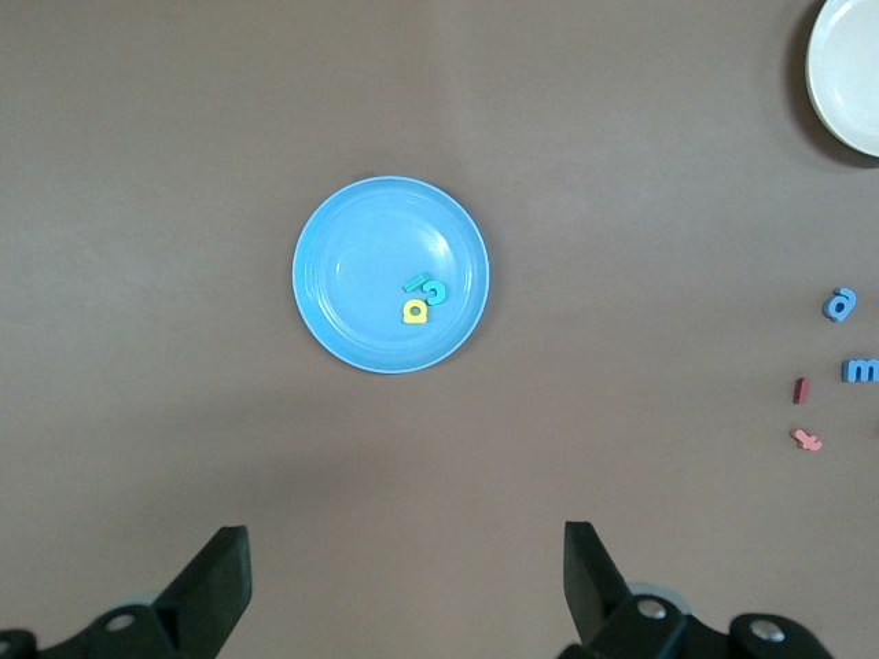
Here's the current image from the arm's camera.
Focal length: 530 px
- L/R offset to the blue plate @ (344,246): left 9.2 centimetres
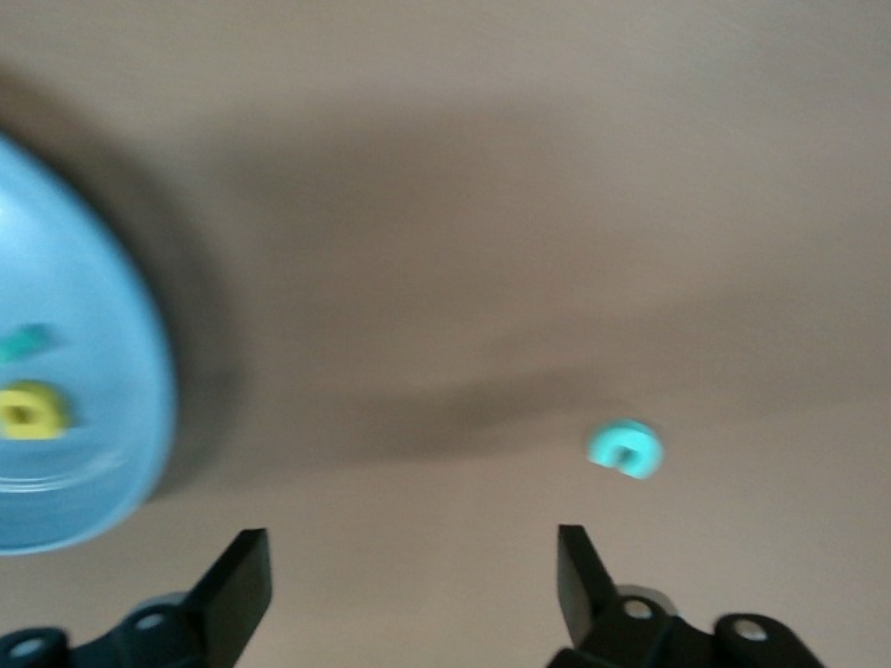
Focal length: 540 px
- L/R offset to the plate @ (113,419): left 12.6 centimetres
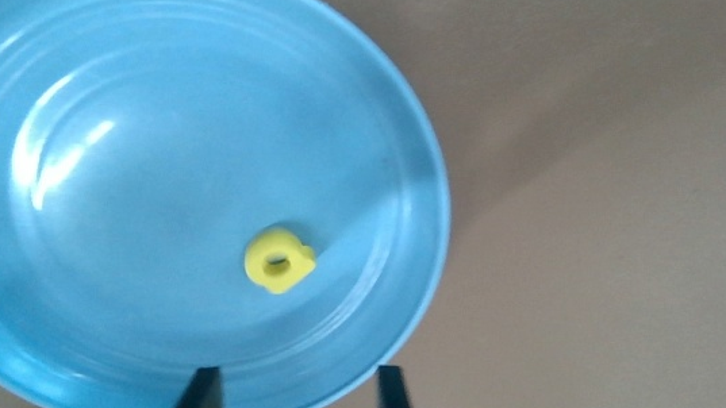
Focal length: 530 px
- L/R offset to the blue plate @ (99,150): left 7.4 centimetres
